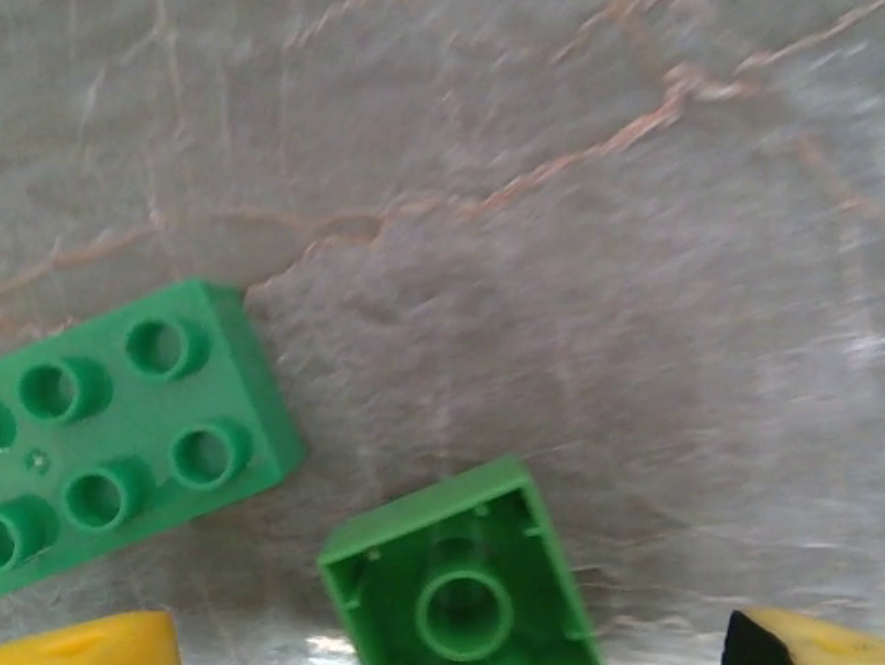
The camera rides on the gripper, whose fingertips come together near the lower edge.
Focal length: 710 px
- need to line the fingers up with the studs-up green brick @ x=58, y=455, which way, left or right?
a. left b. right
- a. left
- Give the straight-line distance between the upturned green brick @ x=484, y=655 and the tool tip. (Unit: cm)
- 1.3 cm
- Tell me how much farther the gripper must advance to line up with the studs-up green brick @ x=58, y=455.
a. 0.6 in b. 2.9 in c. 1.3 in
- a. 0.6 in
